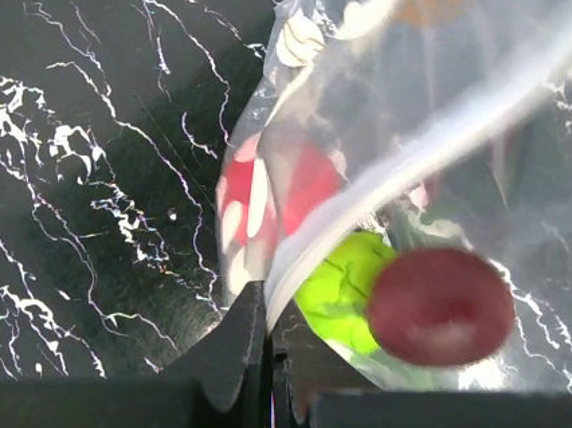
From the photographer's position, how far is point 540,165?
0.35m

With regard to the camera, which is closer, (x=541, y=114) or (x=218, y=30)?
(x=541, y=114)

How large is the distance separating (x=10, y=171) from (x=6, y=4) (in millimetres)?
124

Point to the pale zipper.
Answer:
(335, 220)

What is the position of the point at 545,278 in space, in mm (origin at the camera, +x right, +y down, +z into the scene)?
(174, 43, 351)

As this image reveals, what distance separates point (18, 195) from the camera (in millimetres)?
388

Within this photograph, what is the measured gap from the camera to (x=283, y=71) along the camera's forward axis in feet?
1.17

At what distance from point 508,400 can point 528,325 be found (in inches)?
14.02

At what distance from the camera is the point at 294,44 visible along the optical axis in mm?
358

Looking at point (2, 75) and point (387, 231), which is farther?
point (2, 75)

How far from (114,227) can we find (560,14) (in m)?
0.34

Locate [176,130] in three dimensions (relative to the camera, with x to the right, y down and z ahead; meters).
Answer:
(-0.078, -0.059, 0.376)

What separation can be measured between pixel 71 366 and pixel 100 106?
0.637ft

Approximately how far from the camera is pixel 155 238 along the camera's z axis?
1.238 ft

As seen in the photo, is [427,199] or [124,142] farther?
[124,142]

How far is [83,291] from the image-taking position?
38.2cm

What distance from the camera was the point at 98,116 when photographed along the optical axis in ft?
1.25

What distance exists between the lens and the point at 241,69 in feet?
1.22
